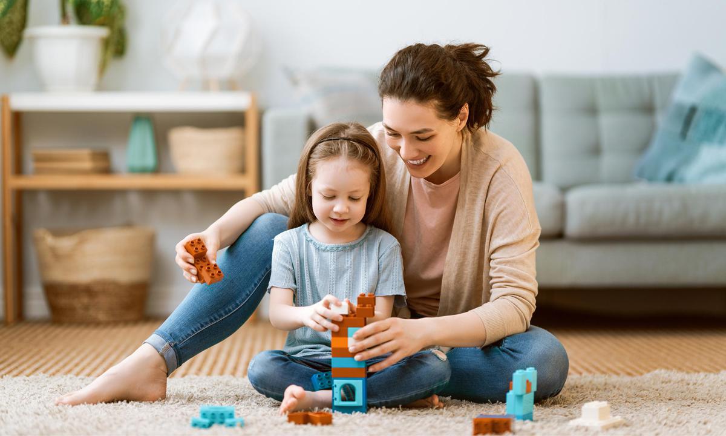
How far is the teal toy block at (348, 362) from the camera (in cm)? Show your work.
Edges: (331, 362), (365, 363)
Physical size ~ 7.7 cm
Apparent size = sqrt((365 - 331)**2 + (363 - 362)**2) = 34 px
Focal length ~ 1570 px
Depth = focal length * physical size / apparent size = 1570 * 7.7 / 34 = 355.6 cm
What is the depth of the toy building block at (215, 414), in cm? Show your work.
Edges: (199, 414), (235, 415)
Physical size ~ 8.0 cm
Apparent size = sqrt((235 - 199)**2 + (415 - 414)**2) = 36 px
Depth = focal length * physical size / apparent size = 1570 * 8.0 / 36 = 348.9 cm
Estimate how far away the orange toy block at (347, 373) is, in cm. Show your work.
Edges: (331, 372), (366, 372)
Physical size ~ 7.9 cm
Apparent size = 366 - 331 = 35 px
Depth = focal length * physical size / apparent size = 1570 * 7.9 / 35 = 354.4 cm
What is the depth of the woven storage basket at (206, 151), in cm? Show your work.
Edges: (168, 151), (244, 151)
Physical size ~ 25.3 cm
Apparent size = 244 - 168 = 76 px
Depth = focal length * physical size / apparent size = 1570 * 25.3 / 76 = 522.6 cm
